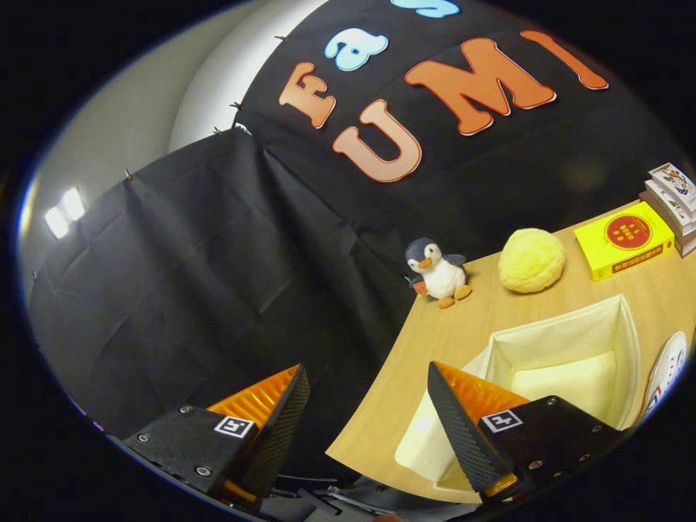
[request] Do you think pixel column 367, row 359 or pixel column 354, row 161 is closer to the camera?
[reply] That would be pixel column 354, row 161.
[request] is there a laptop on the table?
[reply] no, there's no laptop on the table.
[request] Range to the penguin toy near column 436, row 272? (Unit: millimetres)
[reply] Estimated at 639mm.
[request] What distance is the point near column 451, row 333 from the camera at? (Unit: millimetres)
[reply] Approximately 543mm.
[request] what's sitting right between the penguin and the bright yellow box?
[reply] a fuzzy yellow ball
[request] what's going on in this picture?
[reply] a gripper with orange and black fingers is over a wooden table holding a plush penguin, a fuzzy yellow ball, a yellow box and a cream bin, with colorful letters on a black curtain behind.
